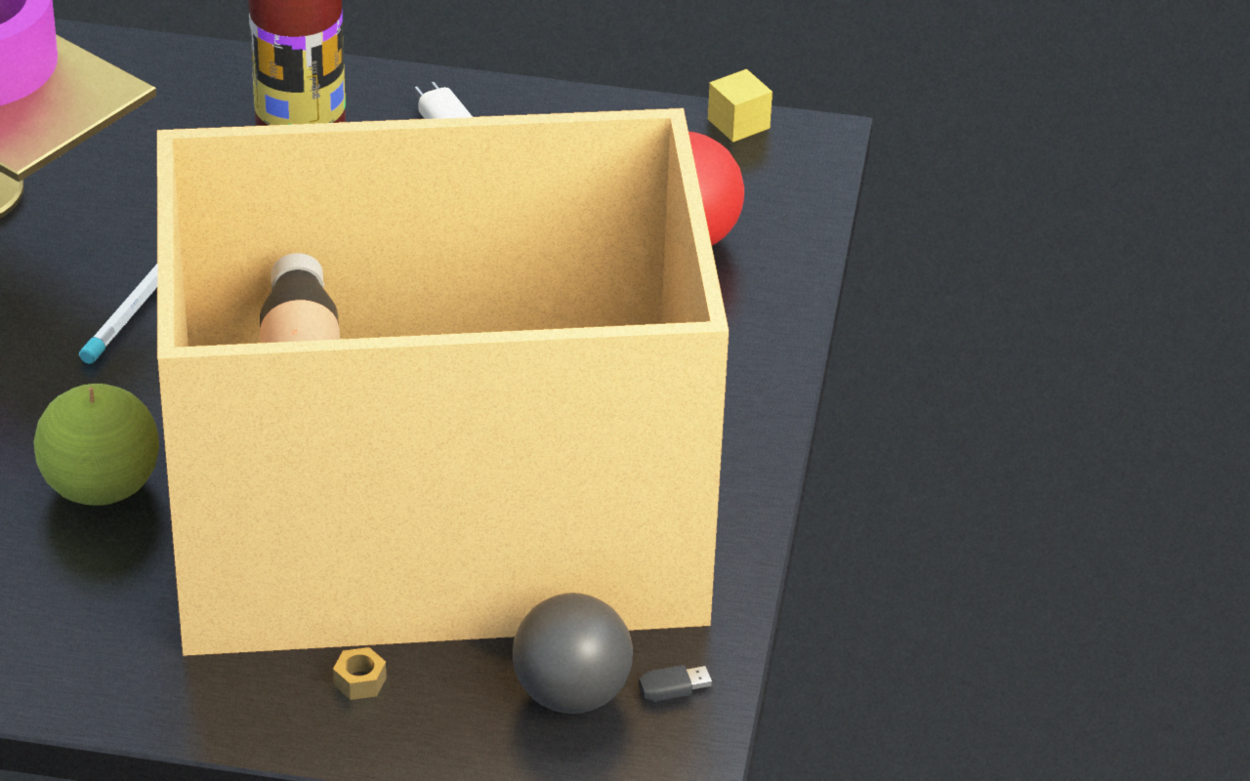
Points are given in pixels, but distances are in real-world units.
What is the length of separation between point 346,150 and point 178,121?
15.45 inches

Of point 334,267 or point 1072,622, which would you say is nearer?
point 334,267

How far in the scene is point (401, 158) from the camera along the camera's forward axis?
1.90 meters

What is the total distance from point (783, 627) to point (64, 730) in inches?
51.57

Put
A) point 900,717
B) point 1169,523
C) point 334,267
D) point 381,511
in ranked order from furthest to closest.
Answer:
1. point 1169,523
2. point 900,717
3. point 334,267
4. point 381,511

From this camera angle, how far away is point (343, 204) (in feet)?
6.30

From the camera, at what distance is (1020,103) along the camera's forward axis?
145.26 inches

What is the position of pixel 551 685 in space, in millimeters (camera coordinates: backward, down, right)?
(-1813, 161, -40)

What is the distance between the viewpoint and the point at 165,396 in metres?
1.75

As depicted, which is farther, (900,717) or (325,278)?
(900,717)

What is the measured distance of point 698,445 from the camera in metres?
1.81

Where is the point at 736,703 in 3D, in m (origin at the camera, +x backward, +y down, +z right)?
(-1.861, 0.175, 0.063)

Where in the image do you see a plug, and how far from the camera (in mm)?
[673,682], 1857 mm

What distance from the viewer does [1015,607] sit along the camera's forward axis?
3.09 metres

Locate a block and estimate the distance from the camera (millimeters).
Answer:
(739,105), 2241 millimeters

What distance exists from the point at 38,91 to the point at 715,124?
0.47 m

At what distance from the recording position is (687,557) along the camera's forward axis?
1.87 m

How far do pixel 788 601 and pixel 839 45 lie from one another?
2.963 ft

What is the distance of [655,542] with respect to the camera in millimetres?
1859
